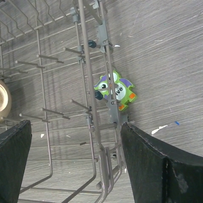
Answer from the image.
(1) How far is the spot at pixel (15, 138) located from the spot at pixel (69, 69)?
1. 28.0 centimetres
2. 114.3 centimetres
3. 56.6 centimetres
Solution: 1
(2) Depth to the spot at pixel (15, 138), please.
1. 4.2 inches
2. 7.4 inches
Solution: 1
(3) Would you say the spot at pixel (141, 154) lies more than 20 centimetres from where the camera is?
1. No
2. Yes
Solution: 1
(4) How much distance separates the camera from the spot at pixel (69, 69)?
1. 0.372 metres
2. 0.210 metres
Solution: 1
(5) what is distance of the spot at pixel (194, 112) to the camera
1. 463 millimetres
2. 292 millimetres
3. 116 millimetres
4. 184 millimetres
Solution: 2
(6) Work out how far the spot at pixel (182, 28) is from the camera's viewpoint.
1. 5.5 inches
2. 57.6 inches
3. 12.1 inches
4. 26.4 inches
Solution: 3
